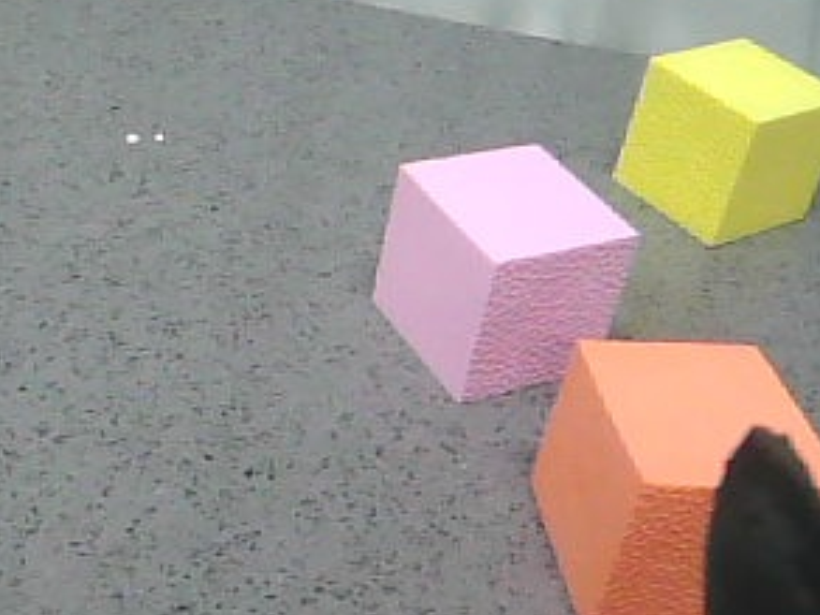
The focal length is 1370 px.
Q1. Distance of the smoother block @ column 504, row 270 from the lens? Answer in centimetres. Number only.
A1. 43.3

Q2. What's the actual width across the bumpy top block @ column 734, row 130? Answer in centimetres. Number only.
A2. 8.1

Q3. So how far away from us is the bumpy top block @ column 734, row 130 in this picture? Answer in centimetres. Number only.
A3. 54.5

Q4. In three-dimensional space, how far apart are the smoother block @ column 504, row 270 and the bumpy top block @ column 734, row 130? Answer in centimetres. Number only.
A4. 16.4

